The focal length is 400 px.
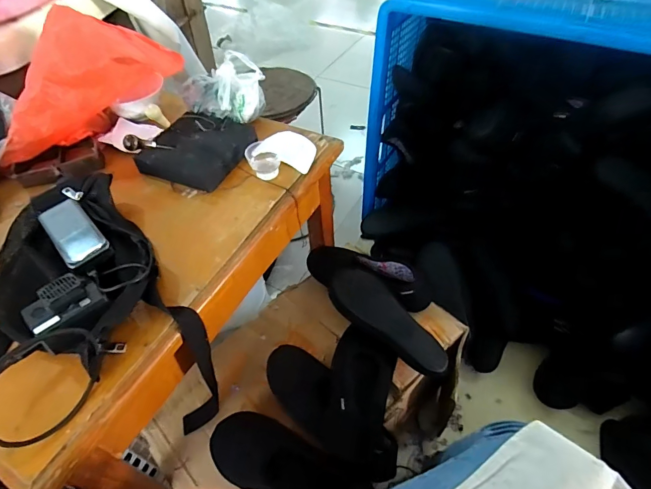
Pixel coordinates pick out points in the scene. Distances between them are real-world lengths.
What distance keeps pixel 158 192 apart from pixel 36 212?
0.533 feet

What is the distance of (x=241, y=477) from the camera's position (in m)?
0.59

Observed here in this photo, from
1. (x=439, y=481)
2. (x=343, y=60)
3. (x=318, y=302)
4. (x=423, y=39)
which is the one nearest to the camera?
(x=439, y=481)

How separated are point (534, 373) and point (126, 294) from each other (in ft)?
3.03

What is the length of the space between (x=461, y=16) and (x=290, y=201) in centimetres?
53.1

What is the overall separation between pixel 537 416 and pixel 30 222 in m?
1.06

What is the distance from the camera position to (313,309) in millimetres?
813

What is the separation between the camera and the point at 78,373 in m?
0.44

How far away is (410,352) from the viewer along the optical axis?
666 millimetres

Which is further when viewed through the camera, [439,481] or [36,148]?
[36,148]

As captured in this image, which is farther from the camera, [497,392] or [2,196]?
[497,392]

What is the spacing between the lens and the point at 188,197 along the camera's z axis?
2.039ft

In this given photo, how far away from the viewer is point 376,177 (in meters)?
1.12

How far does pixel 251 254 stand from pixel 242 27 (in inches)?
82.30

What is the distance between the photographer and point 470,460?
49.5 centimetres

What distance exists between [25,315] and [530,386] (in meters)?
1.01

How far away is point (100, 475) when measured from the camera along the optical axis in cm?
47.3

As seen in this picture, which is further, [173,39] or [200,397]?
[173,39]

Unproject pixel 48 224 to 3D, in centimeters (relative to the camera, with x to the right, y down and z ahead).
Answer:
(-36.8, -2.7, 51.7)

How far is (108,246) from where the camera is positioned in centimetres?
49.5

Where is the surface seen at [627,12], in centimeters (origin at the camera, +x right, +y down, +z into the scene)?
(59.1, -45.3, 79.6)

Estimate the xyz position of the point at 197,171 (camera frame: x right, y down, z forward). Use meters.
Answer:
(-0.202, -0.115, 0.620)

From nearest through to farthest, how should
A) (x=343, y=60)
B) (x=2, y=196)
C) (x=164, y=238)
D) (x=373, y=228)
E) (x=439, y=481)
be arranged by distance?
(x=439, y=481) < (x=164, y=238) < (x=2, y=196) < (x=373, y=228) < (x=343, y=60)
